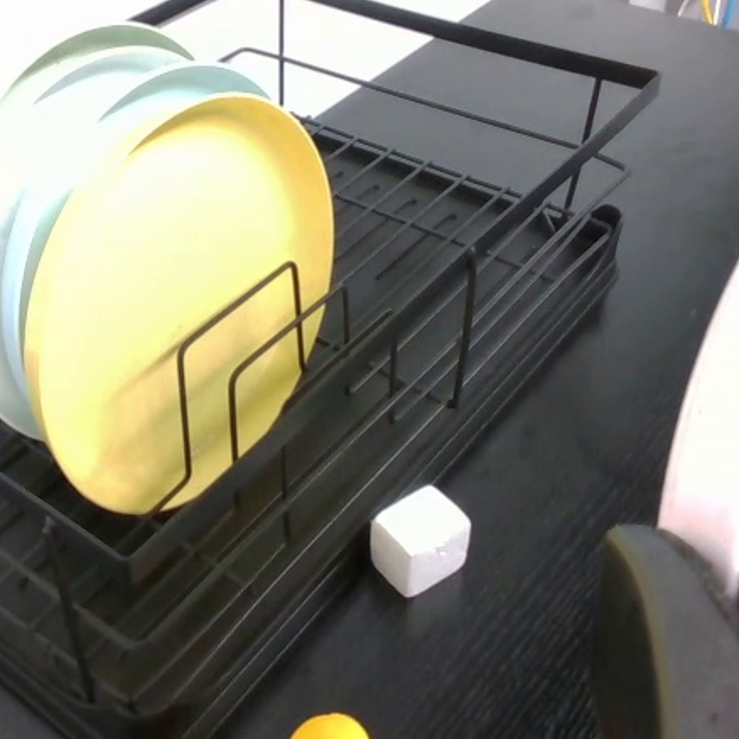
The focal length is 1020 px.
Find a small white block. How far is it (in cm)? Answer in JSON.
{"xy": [422, 540], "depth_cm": 46.8}
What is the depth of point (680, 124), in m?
0.826
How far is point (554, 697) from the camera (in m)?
0.437
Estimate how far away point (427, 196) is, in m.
0.739
